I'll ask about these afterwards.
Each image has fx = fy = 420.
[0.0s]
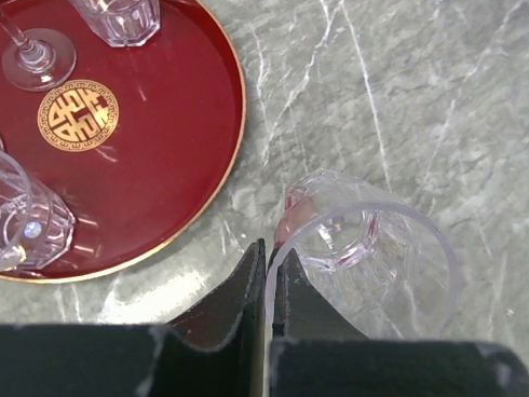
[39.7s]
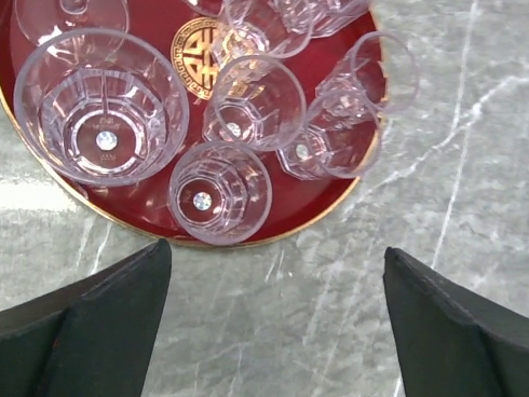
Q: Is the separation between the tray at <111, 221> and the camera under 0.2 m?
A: no
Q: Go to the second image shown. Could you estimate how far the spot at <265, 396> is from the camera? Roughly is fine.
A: 0.33 m
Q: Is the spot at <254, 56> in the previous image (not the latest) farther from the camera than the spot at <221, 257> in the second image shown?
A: yes
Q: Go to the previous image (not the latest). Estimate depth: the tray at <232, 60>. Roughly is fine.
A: 0.39 m
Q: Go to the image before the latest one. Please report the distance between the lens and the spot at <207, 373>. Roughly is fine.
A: 0.05 m
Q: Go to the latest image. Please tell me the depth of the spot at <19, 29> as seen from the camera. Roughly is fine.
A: 0.29 m
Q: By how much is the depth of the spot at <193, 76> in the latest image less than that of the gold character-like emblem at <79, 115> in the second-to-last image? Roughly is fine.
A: 0.06 m
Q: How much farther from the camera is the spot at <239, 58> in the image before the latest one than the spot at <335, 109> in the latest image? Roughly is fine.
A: 0.06 m
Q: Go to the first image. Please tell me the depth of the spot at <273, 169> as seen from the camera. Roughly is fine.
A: 0.39 m
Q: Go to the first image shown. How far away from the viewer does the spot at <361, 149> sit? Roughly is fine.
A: 0.39 m
